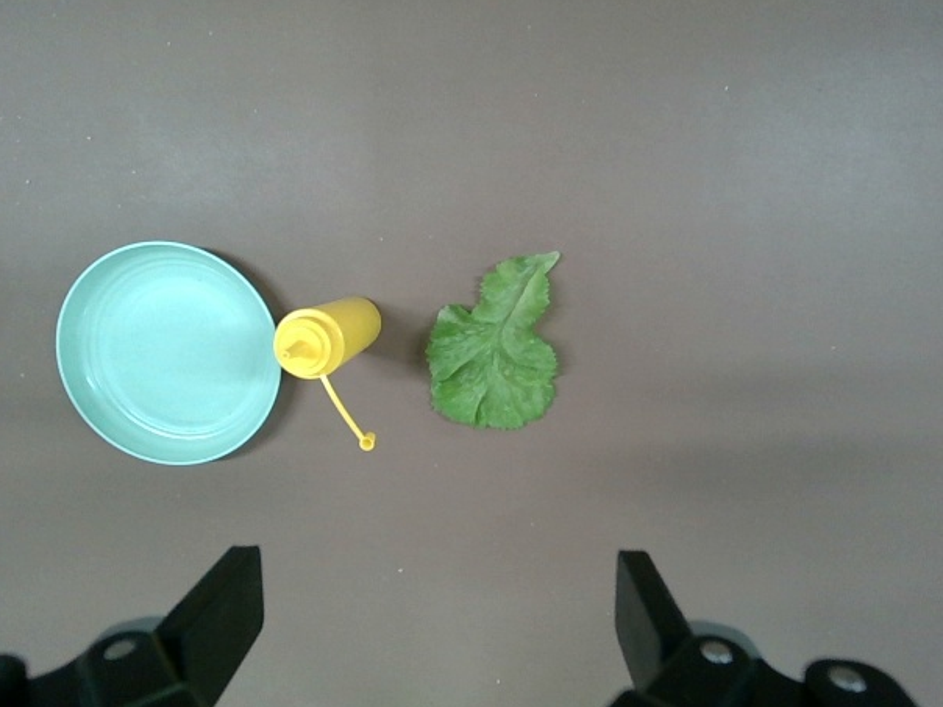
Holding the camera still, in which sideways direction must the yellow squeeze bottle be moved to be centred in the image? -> right
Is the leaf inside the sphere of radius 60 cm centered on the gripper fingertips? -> Yes
